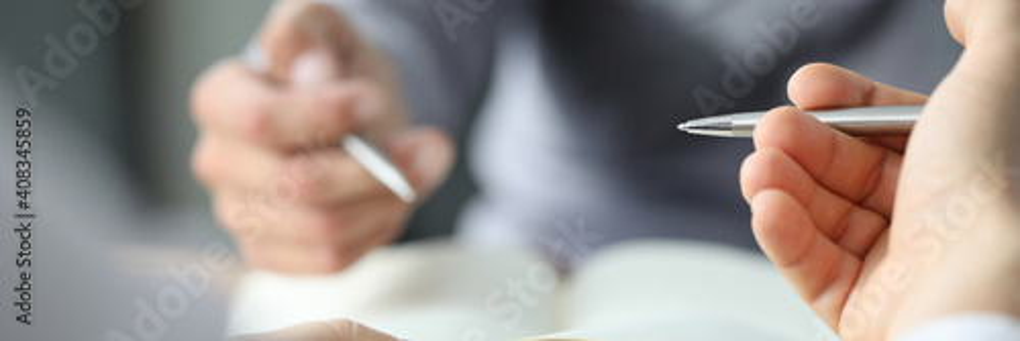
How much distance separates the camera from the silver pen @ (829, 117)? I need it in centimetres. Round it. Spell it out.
Forty-eight centimetres

